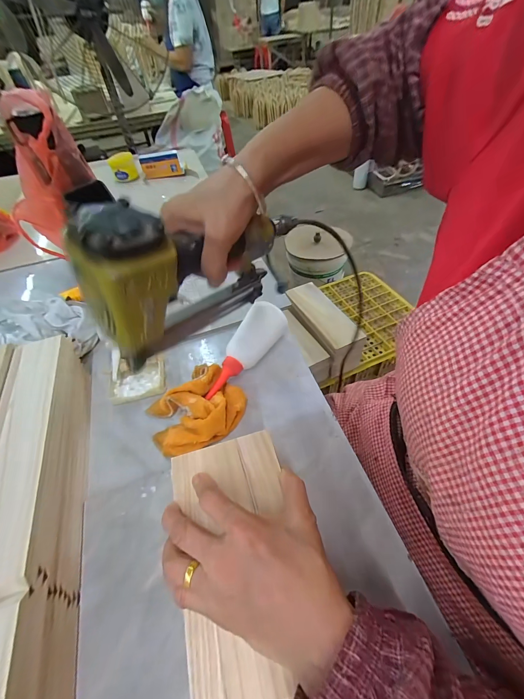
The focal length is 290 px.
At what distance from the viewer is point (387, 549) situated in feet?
0.92

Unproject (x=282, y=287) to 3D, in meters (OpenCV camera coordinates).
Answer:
(0.118, -0.363, 1.665)

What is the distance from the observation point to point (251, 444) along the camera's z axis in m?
0.28

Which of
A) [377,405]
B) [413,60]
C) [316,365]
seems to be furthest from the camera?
[316,365]

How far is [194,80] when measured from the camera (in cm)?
207.9

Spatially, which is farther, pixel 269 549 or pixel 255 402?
pixel 255 402

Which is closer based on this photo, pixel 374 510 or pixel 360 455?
pixel 374 510

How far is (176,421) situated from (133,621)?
19.5 centimetres

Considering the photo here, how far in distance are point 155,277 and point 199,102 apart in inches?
72.32

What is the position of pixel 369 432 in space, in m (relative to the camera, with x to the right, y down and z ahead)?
(0.134, 0.103, 0.356)

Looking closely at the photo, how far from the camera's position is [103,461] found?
350 millimetres

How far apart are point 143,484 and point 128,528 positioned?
4.4cm

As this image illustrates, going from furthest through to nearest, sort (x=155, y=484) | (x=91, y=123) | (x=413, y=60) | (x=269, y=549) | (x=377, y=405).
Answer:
1. (x=91, y=123)
2. (x=377, y=405)
3. (x=155, y=484)
4. (x=413, y=60)
5. (x=269, y=549)

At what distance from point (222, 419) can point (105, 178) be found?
93.7cm

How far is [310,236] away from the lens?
4.593 ft

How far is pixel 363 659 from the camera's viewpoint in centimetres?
14.7

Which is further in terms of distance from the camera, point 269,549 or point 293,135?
point 293,135

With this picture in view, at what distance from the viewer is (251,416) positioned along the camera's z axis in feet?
1.25

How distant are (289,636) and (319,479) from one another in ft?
0.49

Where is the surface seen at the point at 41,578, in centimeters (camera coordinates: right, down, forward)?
(-18.0, 18.6, 23.2)

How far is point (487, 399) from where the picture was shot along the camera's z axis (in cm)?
15.0

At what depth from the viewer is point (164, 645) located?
24.6cm

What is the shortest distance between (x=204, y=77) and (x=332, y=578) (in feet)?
9.52
